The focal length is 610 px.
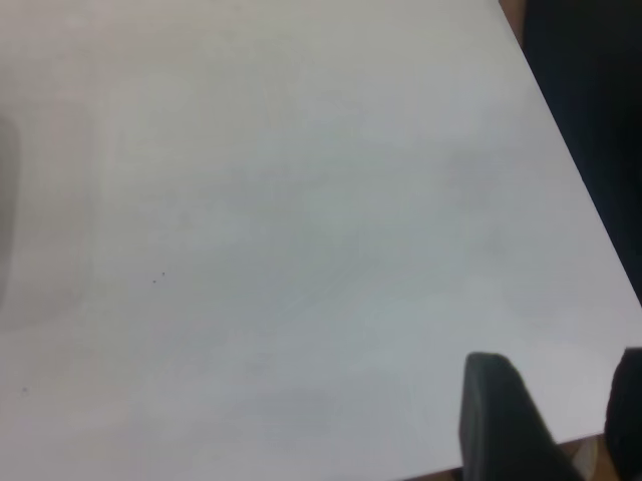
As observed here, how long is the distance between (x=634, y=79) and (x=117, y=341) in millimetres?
483

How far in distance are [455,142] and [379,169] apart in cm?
7.0

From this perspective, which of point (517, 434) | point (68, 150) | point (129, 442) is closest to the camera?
point (517, 434)

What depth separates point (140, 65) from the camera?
1.790 feet

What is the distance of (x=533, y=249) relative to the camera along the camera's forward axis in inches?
18.45

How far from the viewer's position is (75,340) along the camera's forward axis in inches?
17.10

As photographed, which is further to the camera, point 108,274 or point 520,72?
point 520,72

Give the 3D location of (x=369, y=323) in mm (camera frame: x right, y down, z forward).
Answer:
(39, 56, 441)

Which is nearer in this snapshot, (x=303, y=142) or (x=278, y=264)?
(x=278, y=264)

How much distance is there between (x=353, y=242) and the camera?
1.541 feet

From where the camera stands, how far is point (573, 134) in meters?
0.515

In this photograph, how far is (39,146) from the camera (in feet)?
1.661

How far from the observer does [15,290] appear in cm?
45.1

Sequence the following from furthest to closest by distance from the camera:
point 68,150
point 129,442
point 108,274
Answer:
point 68,150
point 108,274
point 129,442

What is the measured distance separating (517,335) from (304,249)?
167mm

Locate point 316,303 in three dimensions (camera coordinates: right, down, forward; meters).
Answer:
(0.001, 0.043, 0.448)

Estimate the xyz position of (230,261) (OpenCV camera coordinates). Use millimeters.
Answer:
(-65, 12, 462)

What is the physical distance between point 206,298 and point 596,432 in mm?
283

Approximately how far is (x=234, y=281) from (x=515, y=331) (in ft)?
0.680

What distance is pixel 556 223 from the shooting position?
478 millimetres

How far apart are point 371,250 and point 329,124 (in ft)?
0.401

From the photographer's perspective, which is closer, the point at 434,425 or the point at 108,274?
the point at 434,425

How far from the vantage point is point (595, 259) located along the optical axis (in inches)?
18.34
